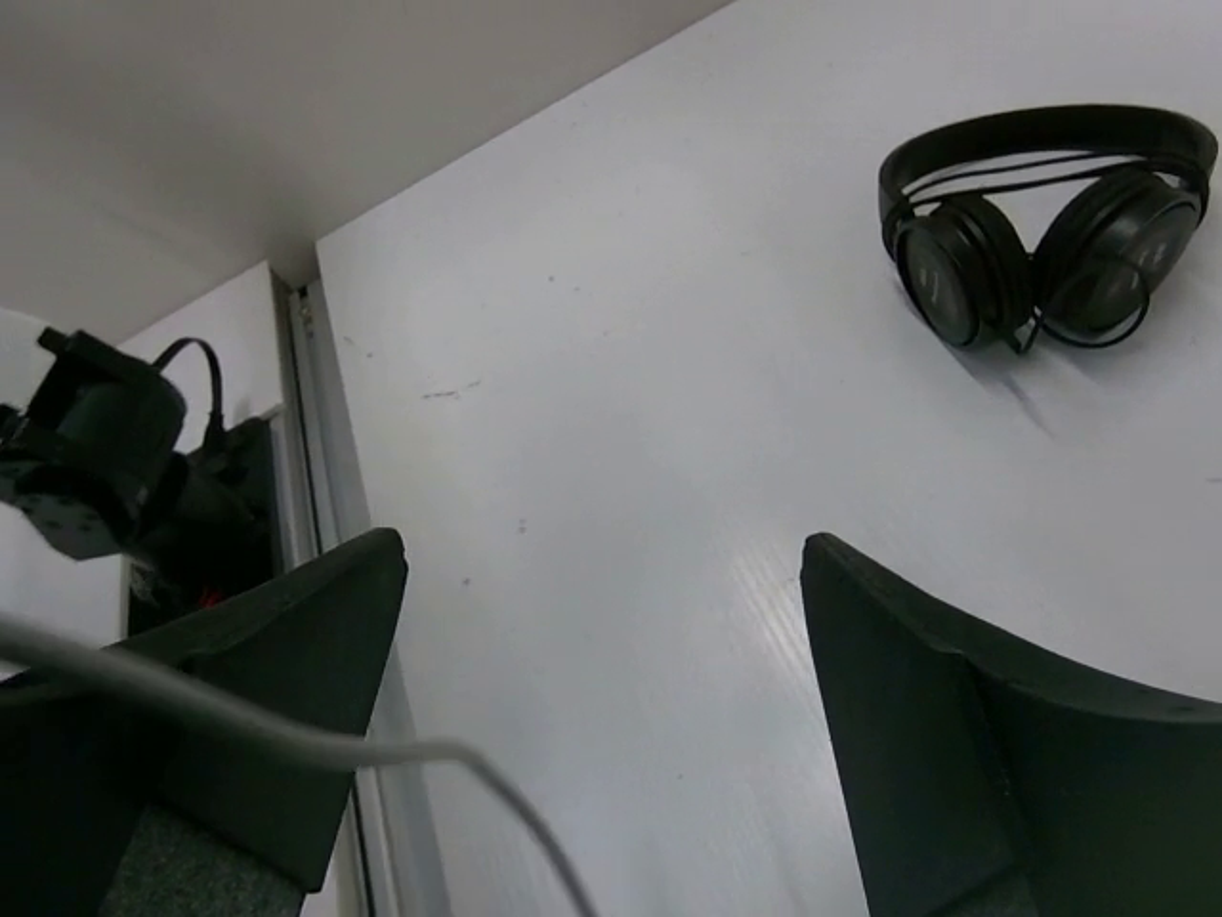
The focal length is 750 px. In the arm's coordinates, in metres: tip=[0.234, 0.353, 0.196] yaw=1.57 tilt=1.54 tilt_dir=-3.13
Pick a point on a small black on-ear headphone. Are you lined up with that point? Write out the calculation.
Small black on-ear headphone: pixel (969, 276)
Going straight down, the gripper lands at: (770, 781)
Offset right in the picture ≈ 0.118 m
Offset up in the picture ≈ 0.183 m
Picture right, in the arm's axes = (cos(yaw), sin(yaw)) = (cos(1.57), sin(1.57)) = (0.001, 1.000)
Picture up, in the arm's axes = (-sin(yaw), cos(yaw)) = (-1.000, 0.001)
Move = offset right × picture right + offset up × picture up = 0.118 × (0.001, 1.000) + 0.183 × (-1.000, 0.001) = (-0.183, 0.118) m
New position = tip + move = (0.234, 0.353) + (-0.183, 0.118) = (0.051, 0.471) m
Length of the move = √((-0.183)² + 0.118²) = 0.218 m
Lined up (within 0.02 m)? 0.218 ≥ 0.02, so no
